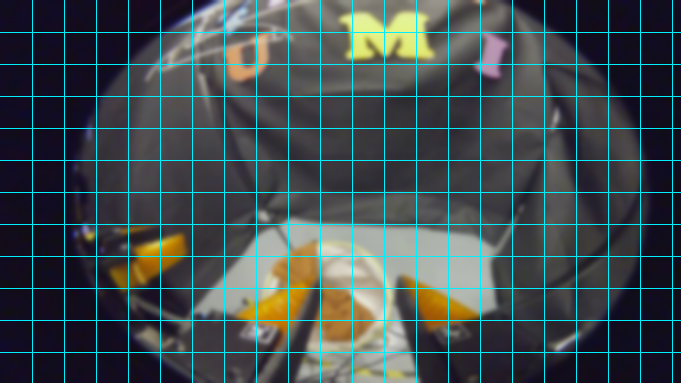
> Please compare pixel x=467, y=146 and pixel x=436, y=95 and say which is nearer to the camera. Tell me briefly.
Depth-wise, of pixel x=467, y=146 and pixel x=436, y=95, the nearer is pixel x=436, y=95.
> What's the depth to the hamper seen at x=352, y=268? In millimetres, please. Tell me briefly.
The hamper seen at x=352, y=268 lies at roughly 584mm from the camera.
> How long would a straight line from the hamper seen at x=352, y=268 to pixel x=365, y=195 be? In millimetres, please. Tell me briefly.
A straight line from the hamper seen at x=352, y=268 to pixel x=365, y=195 would be 573mm long.
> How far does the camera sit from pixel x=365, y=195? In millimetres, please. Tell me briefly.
In camera coordinates, pixel x=365, y=195 has a depth of 1084mm.
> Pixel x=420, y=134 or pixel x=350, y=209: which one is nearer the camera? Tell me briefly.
Between pixel x=420, y=134 and pixel x=350, y=209, the lens is nearest to pixel x=420, y=134.
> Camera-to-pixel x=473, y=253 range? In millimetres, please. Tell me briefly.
The depth of pixel x=473, y=253 is 886mm.
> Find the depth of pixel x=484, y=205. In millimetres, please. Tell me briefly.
Pixel x=484, y=205 lies at roughly 924mm from the camera.
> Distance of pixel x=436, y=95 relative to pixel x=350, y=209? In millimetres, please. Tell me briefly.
From pixel x=350, y=209 to pixel x=436, y=95 it is 825mm.
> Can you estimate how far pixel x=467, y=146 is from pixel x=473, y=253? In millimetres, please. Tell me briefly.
The vector from pixel x=473, y=253 to pixel x=467, y=146 has a length of 696mm.
